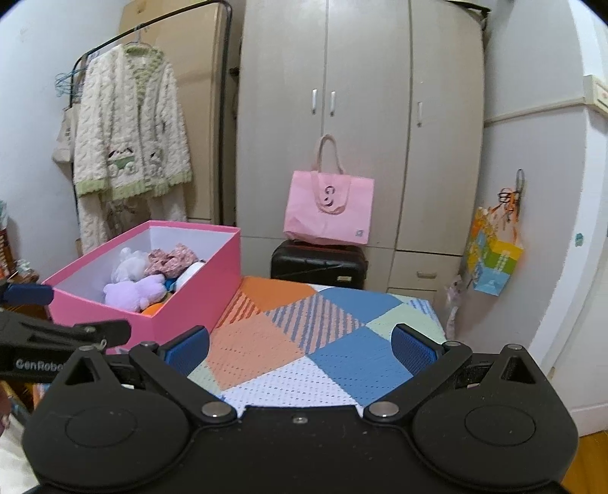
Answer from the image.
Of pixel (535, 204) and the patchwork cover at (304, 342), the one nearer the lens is the patchwork cover at (304, 342).
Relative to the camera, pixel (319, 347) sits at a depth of 15.0 in.
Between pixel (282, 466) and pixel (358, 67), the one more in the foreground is pixel (282, 466).
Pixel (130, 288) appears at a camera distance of 14.4 in.
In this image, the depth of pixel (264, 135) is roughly 41.9 in.
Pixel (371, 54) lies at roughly 34.6 in from the camera.
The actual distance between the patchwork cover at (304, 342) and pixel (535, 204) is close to 31.7 in.
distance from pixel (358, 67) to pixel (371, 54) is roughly 3.5 in
